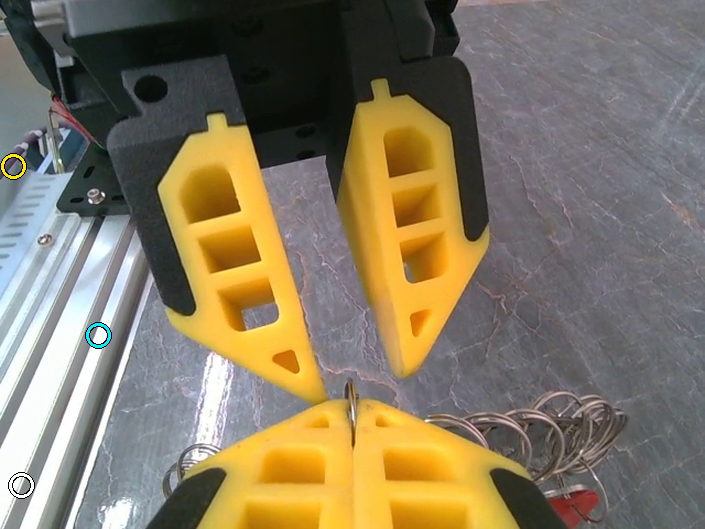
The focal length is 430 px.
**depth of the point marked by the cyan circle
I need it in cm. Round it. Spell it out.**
twenty-eight centimetres

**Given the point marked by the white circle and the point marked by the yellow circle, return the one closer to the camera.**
the point marked by the white circle

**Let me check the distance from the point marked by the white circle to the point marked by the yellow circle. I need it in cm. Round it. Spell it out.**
thirty centimetres

